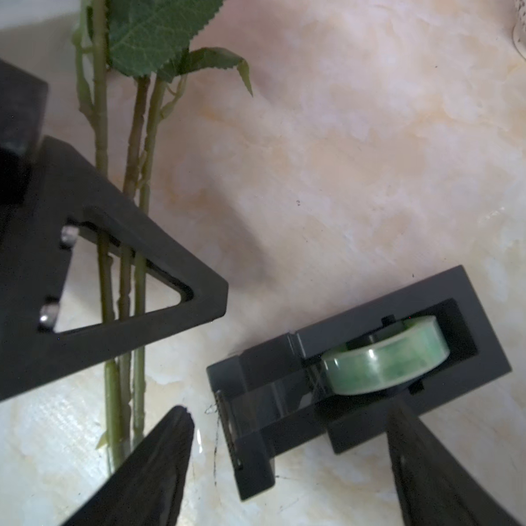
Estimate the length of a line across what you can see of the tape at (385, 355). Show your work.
Real span ~ 4.6 cm
Edge pixels: (328, 381), (442, 335)
Span in pixels = sqrt((442 - 328)**2 + (381 - 335)**2) = 123 px
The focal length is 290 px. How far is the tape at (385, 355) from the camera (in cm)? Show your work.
Depth = focal length * real span / span in pixels = 290 * 4.6 / 123 = 10.8 cm
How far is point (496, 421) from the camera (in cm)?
16.6
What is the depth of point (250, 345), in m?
0.166
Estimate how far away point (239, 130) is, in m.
0.199
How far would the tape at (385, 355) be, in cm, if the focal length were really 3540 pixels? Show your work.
Depth = focal length * real span / span in pixels = 3540 * 4.6 / 123 = 132.4 cm
